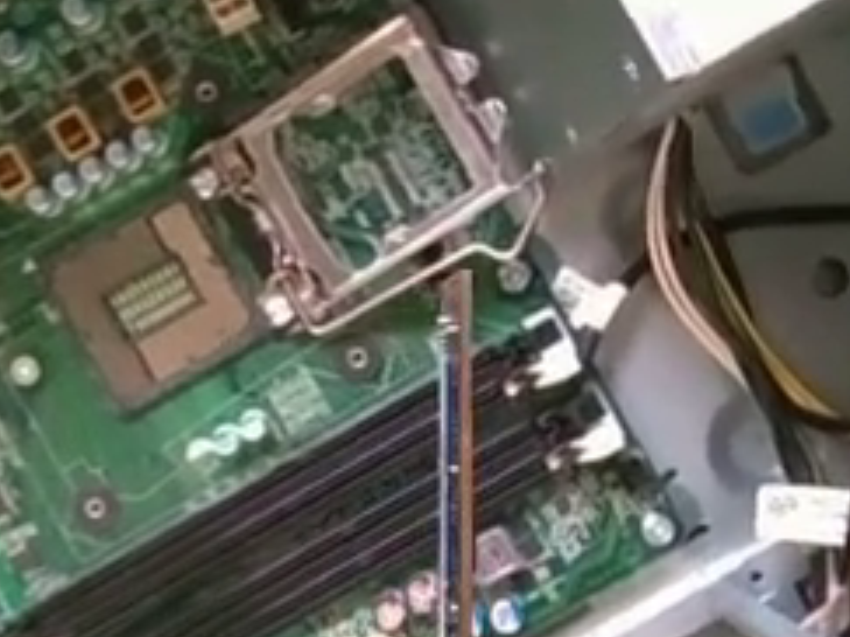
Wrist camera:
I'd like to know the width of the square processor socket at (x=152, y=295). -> 4.0 cm
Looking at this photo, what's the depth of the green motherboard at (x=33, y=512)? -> 34.4 cm
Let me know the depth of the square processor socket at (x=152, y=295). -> 34.0 cm
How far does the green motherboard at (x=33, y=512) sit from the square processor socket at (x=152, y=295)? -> 6.2 cm
